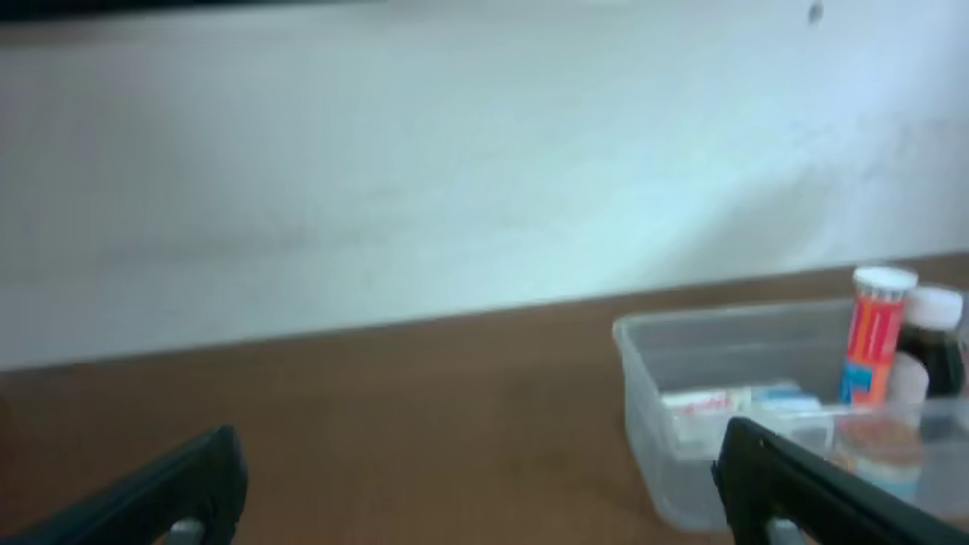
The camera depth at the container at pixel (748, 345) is 40 cm.
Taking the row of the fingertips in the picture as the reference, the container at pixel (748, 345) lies above it.
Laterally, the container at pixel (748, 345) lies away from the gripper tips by 21 cm to the right.
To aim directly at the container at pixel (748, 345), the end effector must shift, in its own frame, down.
